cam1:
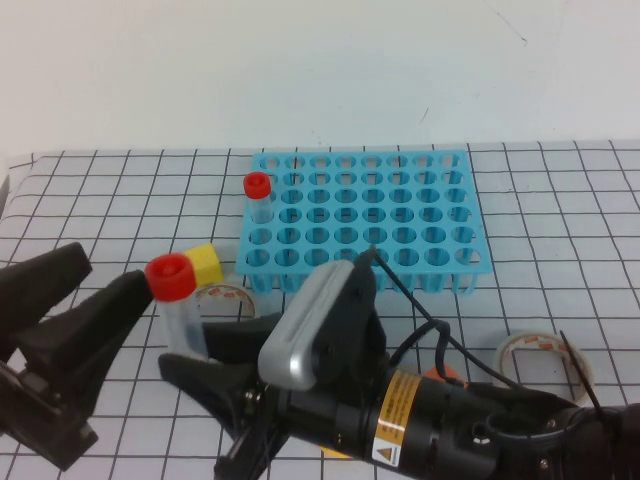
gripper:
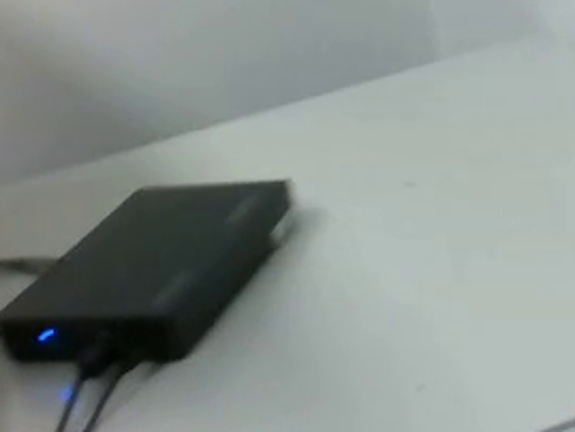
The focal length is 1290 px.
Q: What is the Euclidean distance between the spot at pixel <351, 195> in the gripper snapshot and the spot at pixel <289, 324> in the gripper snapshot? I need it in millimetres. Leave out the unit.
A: 160
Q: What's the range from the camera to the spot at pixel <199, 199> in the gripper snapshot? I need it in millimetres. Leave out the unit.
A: 743
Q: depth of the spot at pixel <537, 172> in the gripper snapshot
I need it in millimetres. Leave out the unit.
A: 746
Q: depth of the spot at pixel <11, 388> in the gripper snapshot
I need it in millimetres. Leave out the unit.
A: 629
